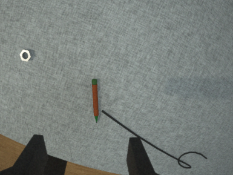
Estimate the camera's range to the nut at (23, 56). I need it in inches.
Around 9.6in
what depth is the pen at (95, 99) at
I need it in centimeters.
Around 27.8cm
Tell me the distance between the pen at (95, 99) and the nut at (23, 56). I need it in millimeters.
Around 150mm
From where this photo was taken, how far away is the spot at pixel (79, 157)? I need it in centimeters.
Around 33.6cm
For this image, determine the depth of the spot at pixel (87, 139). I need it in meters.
Around 0.319m
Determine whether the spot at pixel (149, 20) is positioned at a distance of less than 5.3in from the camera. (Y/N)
N
